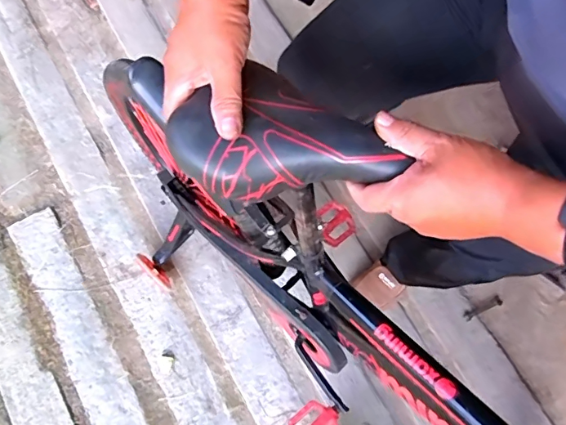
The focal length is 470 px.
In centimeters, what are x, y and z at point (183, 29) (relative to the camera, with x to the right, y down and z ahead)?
(-7.7, -14.2, 36.2)

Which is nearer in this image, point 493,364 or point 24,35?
point 493,364

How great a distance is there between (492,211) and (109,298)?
0.93 meters

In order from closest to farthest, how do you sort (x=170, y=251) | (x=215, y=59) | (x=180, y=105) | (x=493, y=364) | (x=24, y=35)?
(x=215, y=59) → (x=180, y=105) → (x=170, y=251) → (x=493, y=364) → (x=24, y=35)

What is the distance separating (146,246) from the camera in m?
1.11

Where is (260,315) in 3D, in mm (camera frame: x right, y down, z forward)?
(-52, 240, 1095)

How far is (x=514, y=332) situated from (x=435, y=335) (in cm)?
19.8

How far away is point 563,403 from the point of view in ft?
3.56

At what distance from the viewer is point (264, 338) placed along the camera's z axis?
1.07 m

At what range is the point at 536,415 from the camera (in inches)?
42.00

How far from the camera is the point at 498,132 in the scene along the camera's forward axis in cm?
132.0

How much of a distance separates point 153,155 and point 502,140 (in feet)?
3.10

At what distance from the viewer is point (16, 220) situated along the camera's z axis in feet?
3.63

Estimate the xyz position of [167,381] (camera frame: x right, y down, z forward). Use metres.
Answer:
(-0.250, 0.366, 1.017)

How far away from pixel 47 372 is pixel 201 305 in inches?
13.75

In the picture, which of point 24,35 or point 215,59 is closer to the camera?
point 215,59

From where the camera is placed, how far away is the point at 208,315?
107.3cm

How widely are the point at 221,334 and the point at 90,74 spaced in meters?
0.77

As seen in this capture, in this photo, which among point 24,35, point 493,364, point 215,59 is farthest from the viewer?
point 24,35

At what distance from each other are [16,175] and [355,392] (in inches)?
37.72

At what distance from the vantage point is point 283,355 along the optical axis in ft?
3.49

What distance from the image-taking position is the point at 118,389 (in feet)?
3.28

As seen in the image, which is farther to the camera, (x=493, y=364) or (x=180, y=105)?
(x=493, y=364)
